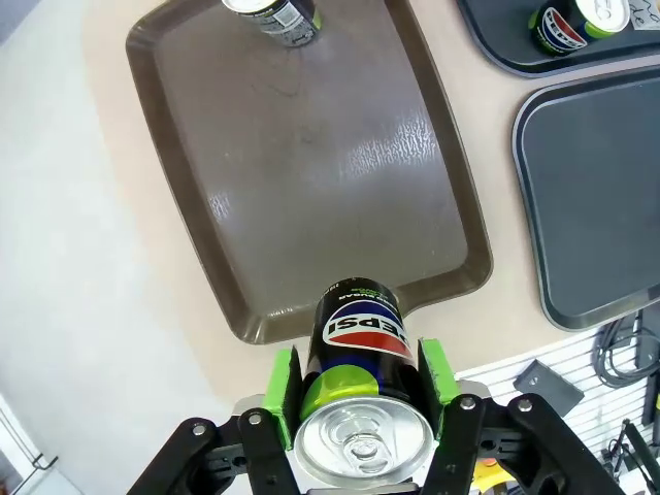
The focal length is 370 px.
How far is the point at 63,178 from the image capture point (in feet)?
1.42

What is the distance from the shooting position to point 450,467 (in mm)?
77

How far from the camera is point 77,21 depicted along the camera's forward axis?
0.35 m

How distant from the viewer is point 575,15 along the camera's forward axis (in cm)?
18.8

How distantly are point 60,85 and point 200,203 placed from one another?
0.29 metres

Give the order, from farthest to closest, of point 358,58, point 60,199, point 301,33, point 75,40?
point 60,199, point 75,40, point 358,58, point 301,33

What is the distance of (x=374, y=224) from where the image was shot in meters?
0.37

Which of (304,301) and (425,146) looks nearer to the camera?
(425,146)

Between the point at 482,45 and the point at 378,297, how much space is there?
26.8 cm

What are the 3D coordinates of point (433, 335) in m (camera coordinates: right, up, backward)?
(0.114, -0.092, -0.395)

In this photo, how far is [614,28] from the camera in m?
0.17

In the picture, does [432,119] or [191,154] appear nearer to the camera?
[432,119]

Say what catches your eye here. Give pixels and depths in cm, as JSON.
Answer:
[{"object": "dark Pepsi can", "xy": [356, 341], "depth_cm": 14.0}, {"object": "large brown tray", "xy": [310, 155], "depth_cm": 35.7}]

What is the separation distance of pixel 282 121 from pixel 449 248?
0.21m

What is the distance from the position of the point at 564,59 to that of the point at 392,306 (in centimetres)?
31.3

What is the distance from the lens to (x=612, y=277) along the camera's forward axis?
0.34 meters

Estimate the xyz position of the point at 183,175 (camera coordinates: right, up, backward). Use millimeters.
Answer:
(-160, 83, -381)

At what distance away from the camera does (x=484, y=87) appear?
310mm
